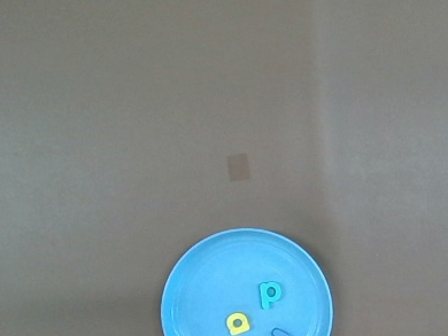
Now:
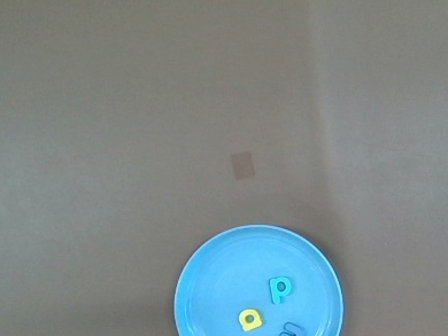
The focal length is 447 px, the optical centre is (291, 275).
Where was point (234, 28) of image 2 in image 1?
[237, 28]
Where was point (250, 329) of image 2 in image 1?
[238, 334]
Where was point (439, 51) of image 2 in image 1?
[440, 65]
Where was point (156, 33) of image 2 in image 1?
[157, 27]
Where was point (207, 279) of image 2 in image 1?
[196, 281]
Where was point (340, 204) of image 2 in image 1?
[334, 212]
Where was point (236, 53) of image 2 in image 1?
[237, 53]
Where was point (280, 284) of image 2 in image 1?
[270, 290]
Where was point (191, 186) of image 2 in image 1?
[184, 185]
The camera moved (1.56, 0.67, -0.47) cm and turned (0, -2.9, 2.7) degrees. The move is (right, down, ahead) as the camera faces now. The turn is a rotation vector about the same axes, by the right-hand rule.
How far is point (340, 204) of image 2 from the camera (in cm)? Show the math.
Same point in image 1: (334, 212)
Lens distortion: small
With the camera's turn undone = (334, 212) rotated by (0, 2.9, -2.7) degrees = (354, 209)
Parallax in x = 354 - 340 = 14 px
Pixels from centre = 354 - 291 = 63 px
Depth = (focal length × move right - pixels from centre × move ahead) / parallax = (447 × 1.56 - 63 × (-0.47)) / 14 = (697.32 - (-29.61)) / 14 = 726.93 / 14 = 51.9 cm
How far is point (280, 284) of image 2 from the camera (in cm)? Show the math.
Same point in image 1: (270, 290)
Lens distortion: small
With the camera's turn undone = (270, 290) rotated by (0, 2.9, -2.7) degrees = (293, 290)
Parallax in x = 293 - 280 = 13 px
Pixels from centre = 293 - 291 = 2 px
Depth = (focal length × move right - pixels from centre × move ahead) / parallax = (447 × 1.56 - 2 × (-0.47)) / 13 = (697.32 - (-0.94)) / 13 = 698.26 / 13 = 53.7 cm
